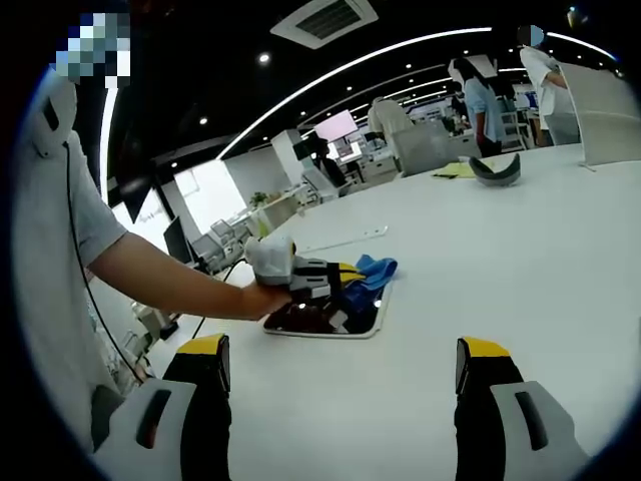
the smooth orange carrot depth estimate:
no smooth orange carrot visible
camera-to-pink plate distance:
not in view
